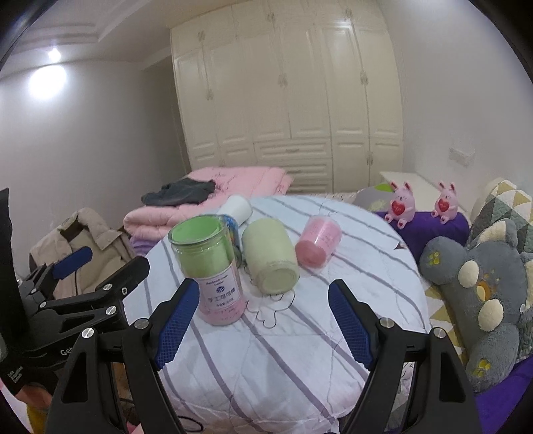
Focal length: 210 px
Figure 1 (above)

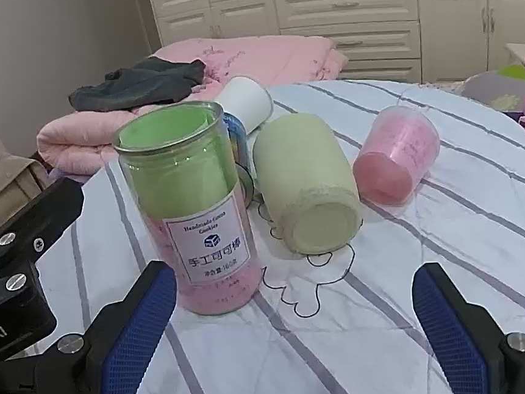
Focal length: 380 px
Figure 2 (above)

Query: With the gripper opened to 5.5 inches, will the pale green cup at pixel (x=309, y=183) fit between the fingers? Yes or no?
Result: yes
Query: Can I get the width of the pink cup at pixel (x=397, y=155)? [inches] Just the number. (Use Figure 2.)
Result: 2.3
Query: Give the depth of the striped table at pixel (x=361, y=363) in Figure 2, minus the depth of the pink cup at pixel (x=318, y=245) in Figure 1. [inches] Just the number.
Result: -4.0
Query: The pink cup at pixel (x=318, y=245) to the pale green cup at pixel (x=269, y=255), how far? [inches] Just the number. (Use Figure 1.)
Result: 3.0
